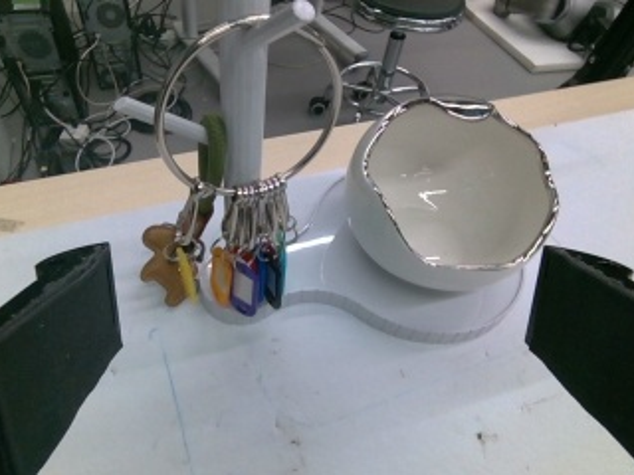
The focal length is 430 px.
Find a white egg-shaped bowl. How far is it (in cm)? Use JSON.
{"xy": [452, 202], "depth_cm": 33.4}
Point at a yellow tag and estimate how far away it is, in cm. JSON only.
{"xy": [185, 266], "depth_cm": 28.1}
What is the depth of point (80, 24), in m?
1.50
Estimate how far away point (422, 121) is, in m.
0.30
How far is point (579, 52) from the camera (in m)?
1.96
